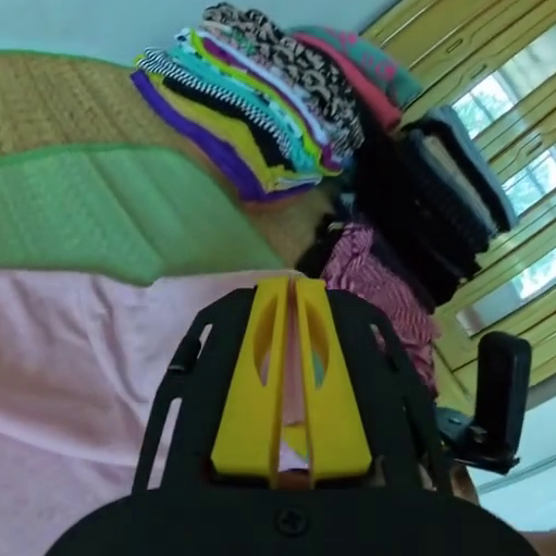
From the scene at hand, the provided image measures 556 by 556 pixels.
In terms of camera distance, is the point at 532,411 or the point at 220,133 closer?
the point at 220,133

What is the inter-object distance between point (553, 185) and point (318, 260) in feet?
4.203

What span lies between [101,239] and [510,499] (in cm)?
275.2

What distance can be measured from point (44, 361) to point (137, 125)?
434mm

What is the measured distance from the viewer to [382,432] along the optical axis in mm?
65

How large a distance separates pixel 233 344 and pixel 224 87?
542mm

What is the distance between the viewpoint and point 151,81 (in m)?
0.508

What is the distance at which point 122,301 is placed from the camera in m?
0.286

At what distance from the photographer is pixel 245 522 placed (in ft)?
0.148

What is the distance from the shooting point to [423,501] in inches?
1.79

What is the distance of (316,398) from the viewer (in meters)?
0.075

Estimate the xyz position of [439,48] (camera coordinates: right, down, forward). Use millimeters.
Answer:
(667, -987, 978)

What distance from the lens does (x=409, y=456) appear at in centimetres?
5.9

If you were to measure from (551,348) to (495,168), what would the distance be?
977mm

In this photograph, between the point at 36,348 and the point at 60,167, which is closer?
the point at 36,348

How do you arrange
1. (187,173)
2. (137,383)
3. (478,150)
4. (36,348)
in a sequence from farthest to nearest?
(478,150) → (187,173) → (137,383) → (36,348)

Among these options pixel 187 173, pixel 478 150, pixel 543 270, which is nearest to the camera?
pixel 187 173

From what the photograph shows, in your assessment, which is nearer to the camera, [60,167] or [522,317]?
[60,167]

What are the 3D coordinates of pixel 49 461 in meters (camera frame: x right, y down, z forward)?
(-0.172, 0.133, 0.166)

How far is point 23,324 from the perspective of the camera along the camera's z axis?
0.206 m

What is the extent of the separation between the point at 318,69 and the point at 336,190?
462mm

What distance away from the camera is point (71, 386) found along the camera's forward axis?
0.692 ft

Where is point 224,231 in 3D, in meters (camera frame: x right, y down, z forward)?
(-0.085, -0.074, 0.482)
